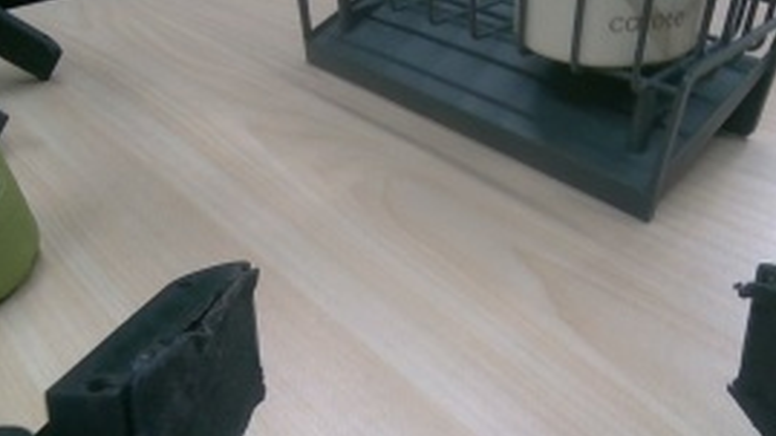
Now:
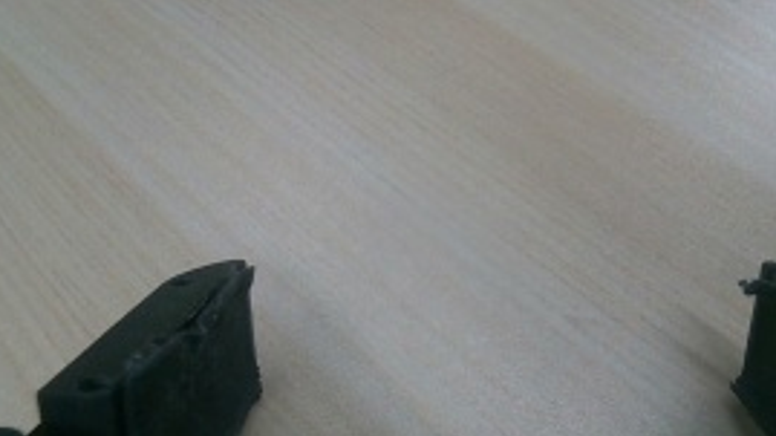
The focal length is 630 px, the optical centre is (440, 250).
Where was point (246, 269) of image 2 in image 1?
on the gripper
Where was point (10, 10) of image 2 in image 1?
hidden
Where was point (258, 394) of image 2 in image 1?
on the gripper
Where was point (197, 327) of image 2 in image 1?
on the gripper
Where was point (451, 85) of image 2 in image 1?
out of view
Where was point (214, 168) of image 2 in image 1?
out of view
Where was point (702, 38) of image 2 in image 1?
out of view
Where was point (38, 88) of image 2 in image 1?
out of view
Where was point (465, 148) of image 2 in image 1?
out of view
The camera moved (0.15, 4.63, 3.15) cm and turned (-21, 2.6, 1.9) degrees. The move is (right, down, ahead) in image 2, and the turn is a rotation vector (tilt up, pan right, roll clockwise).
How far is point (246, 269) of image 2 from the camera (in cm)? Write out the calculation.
Match in image 1: it moves with the camera, so can't triangulate
Estimated depth ≈ 8.4 cm
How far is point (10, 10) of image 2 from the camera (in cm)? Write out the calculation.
Match in image 1: hidden, so can't triangulate
Estimated depth ≈ 14.7 cm
